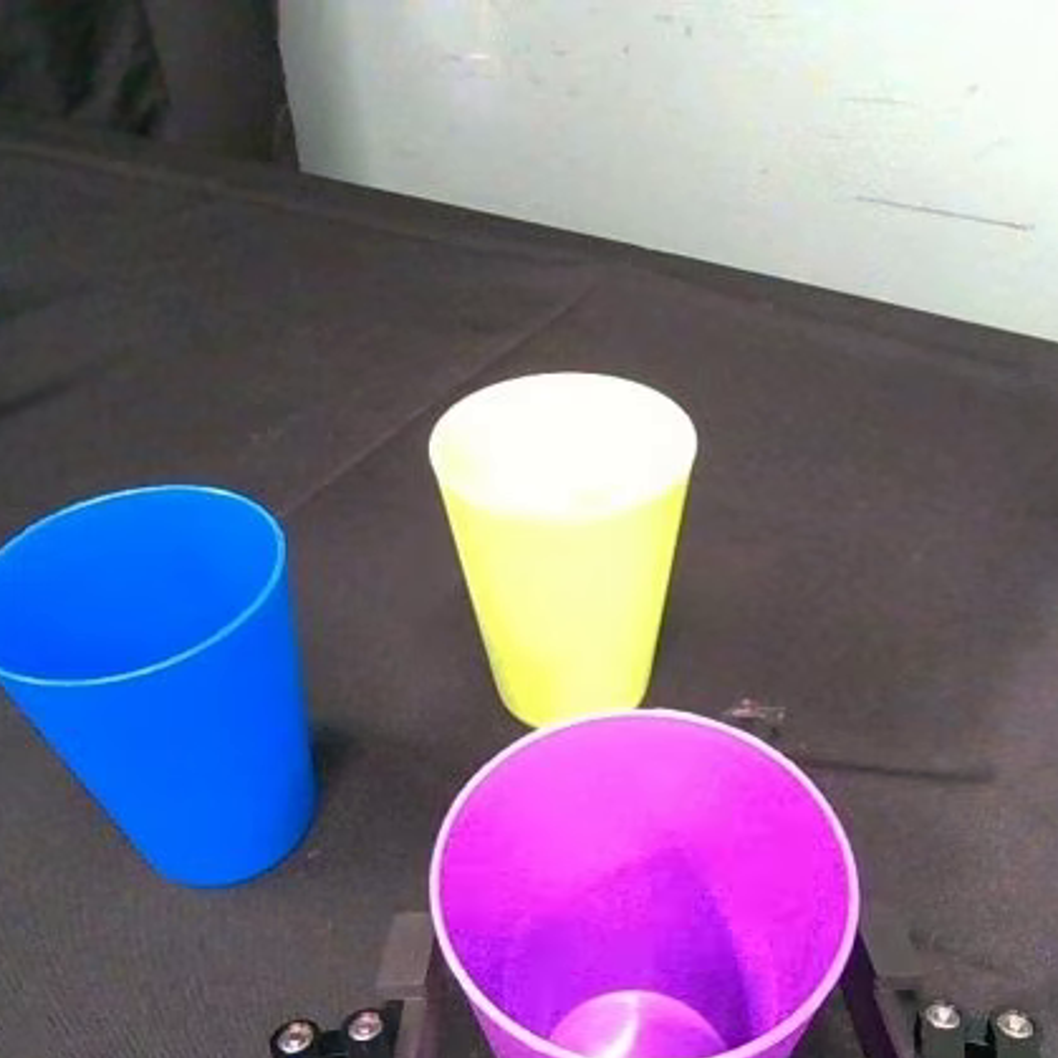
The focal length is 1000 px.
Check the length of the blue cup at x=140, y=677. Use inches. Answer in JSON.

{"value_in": 3.6}

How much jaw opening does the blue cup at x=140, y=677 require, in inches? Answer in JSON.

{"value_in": 2.3}

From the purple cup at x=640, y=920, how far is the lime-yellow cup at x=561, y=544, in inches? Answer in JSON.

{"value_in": 3.2}

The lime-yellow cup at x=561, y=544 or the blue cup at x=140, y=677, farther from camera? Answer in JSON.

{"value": "lime-yellow cup"}

